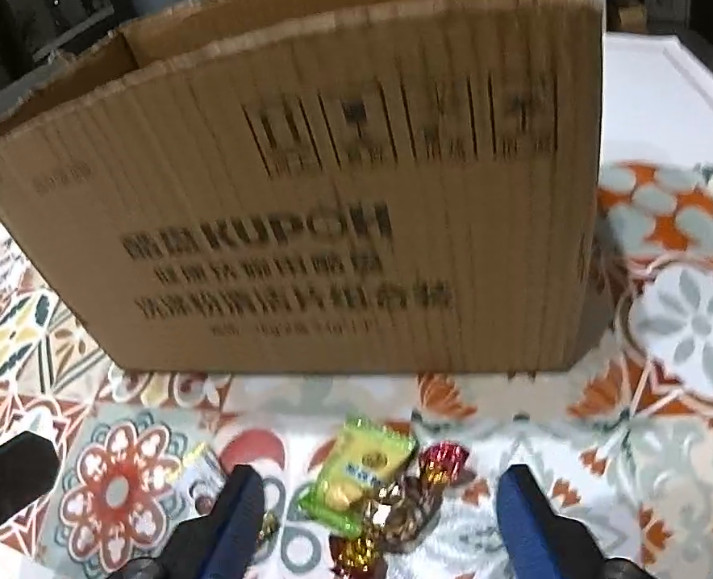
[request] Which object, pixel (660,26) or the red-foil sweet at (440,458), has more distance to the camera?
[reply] pixel (660,26)
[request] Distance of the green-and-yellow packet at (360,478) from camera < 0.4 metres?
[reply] yes
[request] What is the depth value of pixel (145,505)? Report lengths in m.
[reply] 0.199 metres
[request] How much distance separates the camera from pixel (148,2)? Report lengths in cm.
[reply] 134.0 centimetres
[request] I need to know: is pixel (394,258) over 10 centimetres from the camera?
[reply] yes
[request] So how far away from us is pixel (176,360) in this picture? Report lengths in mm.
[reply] 236 millimetres
